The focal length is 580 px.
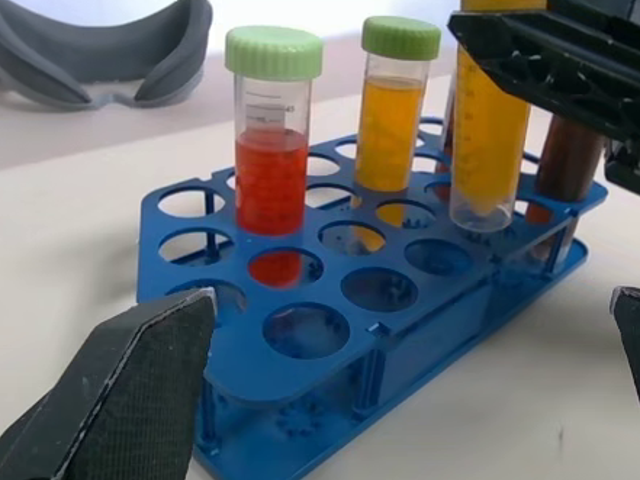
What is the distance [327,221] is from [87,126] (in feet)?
0.907

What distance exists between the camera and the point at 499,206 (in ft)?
0.792

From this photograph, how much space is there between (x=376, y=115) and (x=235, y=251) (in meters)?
0.093

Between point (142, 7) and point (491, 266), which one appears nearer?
point (491, 266)

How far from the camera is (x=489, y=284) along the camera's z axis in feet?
0.771

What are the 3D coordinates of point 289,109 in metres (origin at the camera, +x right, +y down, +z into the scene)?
(-0.011, -0.047, 0.214)

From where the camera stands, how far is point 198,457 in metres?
0.189

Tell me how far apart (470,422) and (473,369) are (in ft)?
0.103

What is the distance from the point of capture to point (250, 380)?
0.166 meters

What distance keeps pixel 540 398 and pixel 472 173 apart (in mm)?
95

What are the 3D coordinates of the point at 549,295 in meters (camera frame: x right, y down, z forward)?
(0.118, 0.028, 0.289)

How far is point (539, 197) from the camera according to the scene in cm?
28.7

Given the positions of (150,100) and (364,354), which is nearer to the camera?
(364,354)

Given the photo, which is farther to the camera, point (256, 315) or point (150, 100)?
point (150, 100)

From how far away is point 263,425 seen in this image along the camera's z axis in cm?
19.9

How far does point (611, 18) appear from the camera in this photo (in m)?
0.214

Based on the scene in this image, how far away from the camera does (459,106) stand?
0.228 m

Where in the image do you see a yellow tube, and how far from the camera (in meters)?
[396,112], 0.261 meters
